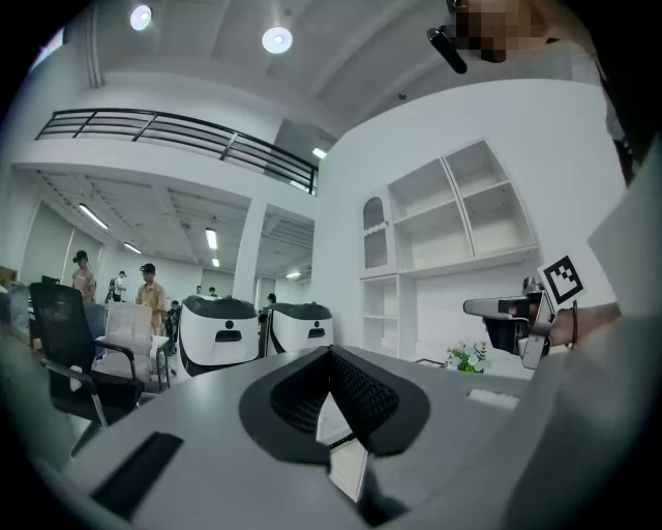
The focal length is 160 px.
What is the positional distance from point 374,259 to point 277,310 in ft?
2.87

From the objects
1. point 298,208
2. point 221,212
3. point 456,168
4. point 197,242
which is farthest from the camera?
point 197,242

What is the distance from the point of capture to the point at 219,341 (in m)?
0.79

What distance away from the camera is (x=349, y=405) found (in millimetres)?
78

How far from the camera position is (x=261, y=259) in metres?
5.00

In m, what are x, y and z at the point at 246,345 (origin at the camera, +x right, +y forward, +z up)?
(-0.558, 0.912, -0.534)

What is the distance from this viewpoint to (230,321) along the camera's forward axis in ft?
2.82

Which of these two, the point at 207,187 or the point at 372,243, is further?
the point at 207,187

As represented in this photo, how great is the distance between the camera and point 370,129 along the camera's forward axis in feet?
5.32

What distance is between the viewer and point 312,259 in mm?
2251

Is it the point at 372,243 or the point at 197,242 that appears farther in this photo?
the point at 197,242

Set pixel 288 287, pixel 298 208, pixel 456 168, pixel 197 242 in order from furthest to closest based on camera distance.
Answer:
1. pixel 288 287
2. pixel 197 242
3. pixel 298 208
4. pixel 456 168

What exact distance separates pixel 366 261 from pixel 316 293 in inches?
44.75

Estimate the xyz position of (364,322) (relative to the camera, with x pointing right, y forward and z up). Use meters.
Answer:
(0.233, 1.003, -0.382)

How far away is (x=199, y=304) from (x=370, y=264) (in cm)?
113.0

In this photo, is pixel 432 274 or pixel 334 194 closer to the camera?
pixel 432 274

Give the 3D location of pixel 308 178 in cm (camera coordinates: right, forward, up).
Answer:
(-40.2, 273.1, 165.7)

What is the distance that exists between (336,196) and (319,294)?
1.33 metres

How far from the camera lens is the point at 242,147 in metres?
2.04

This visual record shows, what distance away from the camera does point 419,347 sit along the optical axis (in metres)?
0.86

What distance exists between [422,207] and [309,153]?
3945 mm

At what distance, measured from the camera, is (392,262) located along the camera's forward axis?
0.89 meters

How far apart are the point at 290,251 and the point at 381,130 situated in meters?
3.56
